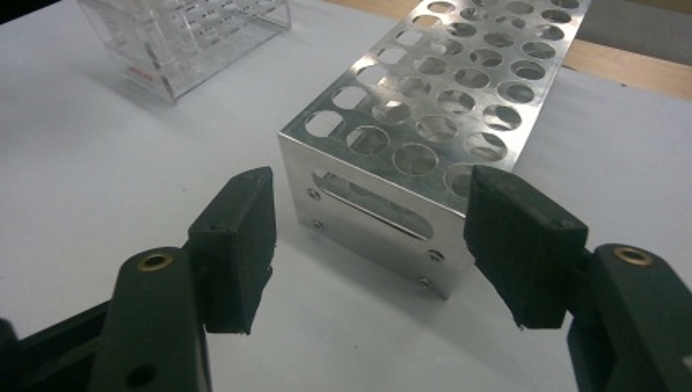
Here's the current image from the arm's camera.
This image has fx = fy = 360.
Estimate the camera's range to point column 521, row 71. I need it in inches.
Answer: 8 in
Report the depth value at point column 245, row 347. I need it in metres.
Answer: 0.18 m
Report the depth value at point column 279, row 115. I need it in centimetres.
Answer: 29 cm
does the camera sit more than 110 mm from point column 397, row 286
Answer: Yes
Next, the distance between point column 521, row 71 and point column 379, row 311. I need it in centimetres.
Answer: 15 cm
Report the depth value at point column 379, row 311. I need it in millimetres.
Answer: 190 mm
